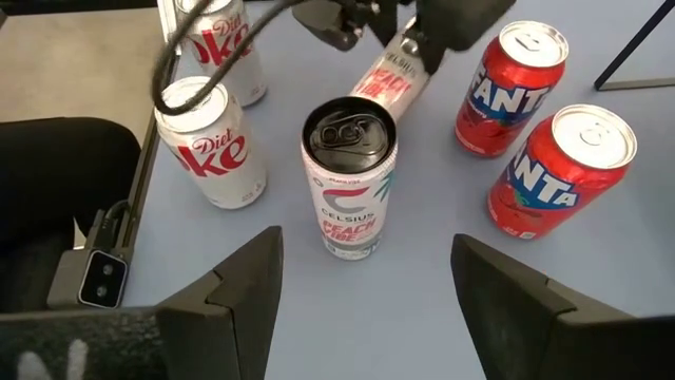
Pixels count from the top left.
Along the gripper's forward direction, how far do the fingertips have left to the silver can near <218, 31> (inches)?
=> 10 inches
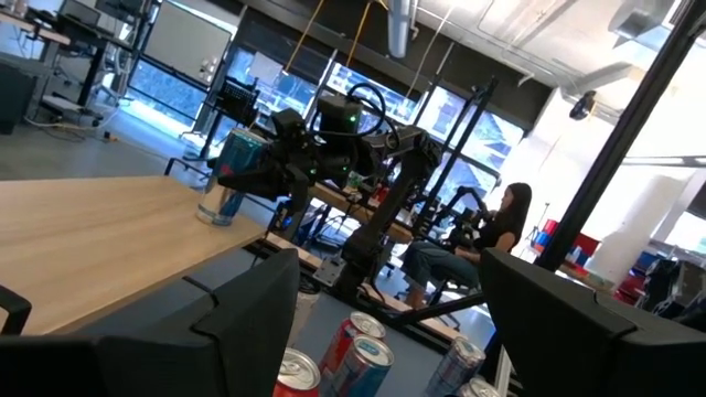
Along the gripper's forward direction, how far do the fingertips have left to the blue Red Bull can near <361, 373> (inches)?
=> 8 inches
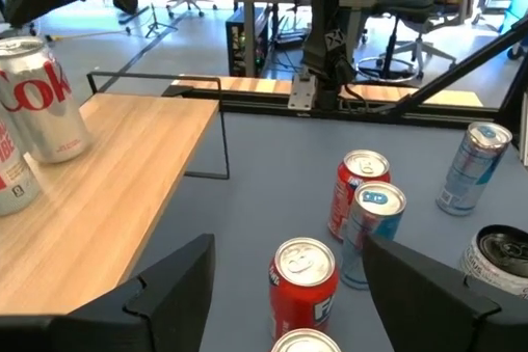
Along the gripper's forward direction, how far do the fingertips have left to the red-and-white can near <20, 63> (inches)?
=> 9 inches
